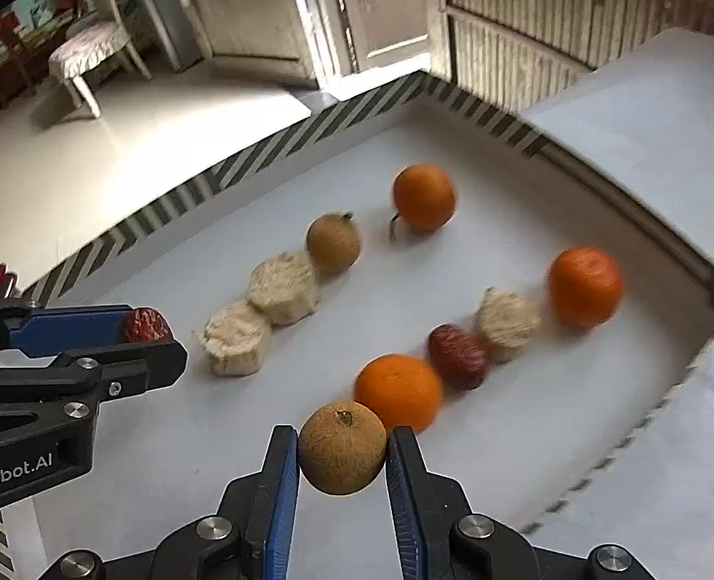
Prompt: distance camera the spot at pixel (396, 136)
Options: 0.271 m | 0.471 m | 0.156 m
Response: 0.271 m

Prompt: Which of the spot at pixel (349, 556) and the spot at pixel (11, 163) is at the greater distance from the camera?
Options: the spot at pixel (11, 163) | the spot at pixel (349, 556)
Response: the spot at pixel (11, 163)

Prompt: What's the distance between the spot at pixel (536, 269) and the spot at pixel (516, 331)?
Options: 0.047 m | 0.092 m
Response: 0.047 m

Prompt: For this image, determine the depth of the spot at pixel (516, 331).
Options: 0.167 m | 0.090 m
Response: 0.167 m

